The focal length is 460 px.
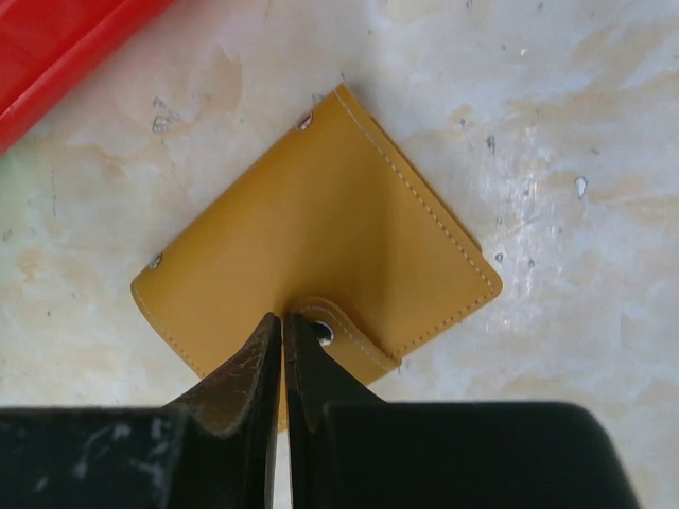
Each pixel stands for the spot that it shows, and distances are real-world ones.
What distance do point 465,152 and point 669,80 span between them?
0.187 ft

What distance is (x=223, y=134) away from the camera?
0.156 m

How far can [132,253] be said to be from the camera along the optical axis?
0.564 feet

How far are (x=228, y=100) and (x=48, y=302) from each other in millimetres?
117

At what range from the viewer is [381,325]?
5.74 inches

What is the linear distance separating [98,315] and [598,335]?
18.7 cm

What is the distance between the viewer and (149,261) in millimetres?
172

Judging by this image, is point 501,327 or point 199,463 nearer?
point 199,463

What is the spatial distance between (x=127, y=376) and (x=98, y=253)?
0.180 ft

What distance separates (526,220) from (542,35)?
5.4 cm

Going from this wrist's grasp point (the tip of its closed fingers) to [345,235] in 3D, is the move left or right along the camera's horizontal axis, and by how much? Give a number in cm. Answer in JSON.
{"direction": "right", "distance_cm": 2.0}

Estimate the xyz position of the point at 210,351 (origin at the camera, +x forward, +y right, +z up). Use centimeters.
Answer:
(15.7, -4.5, -3.4)

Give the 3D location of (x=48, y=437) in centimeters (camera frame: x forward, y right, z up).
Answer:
(3.0, -2.1, -1.3)

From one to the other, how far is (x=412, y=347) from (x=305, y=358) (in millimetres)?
57

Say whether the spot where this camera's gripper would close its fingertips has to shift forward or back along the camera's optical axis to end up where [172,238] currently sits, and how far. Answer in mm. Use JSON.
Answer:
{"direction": "forward", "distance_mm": 20}

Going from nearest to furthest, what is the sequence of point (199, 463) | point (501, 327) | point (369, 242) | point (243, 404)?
point (199, 463), point (243, 404), point (369, 242), point (501, 327)

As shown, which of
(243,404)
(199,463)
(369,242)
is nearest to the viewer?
(199,463)

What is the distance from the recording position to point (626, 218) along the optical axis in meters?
0.148

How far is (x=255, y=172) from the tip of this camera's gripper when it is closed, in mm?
49

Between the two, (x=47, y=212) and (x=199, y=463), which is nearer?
(x=199, y=463)

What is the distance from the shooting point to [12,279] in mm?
182

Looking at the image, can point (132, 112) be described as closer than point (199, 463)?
No

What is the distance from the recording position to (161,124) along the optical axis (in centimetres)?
15.7

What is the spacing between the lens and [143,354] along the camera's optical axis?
0.603ft

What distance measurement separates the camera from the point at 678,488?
17.0cm

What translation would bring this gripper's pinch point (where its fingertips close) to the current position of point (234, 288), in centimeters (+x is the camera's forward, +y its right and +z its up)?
(0.2, -1.7, 1.0)

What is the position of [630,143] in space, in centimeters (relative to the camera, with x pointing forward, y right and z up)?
(14.3, 8.5, 3.3)
